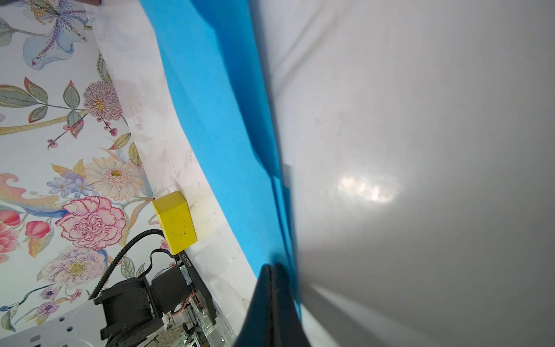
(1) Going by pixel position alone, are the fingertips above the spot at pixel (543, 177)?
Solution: No.
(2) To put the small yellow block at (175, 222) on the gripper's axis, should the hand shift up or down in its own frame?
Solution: Move down.
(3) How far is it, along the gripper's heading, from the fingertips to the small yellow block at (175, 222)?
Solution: Around 10.5 centimeters forward.
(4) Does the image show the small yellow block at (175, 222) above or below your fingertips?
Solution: The small yellow block at (175, 222) appears above the fingertips in the image.
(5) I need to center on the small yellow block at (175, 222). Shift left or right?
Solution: Left for the small yellow block at (175, 222).
